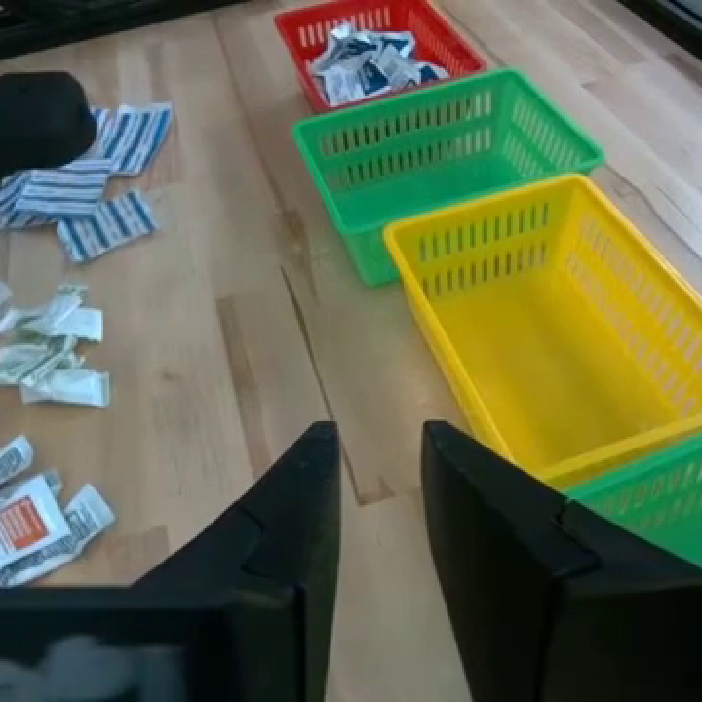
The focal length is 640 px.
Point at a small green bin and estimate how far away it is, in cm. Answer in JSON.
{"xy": [468, 137], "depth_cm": 42.6}
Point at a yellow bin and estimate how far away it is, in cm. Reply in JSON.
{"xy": [595, 361], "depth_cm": 32.2}
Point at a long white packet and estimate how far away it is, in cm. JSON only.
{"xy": [28, 525], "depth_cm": 28.9}
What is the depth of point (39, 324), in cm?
37.7
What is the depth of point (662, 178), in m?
0.409
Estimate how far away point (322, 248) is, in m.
0.401
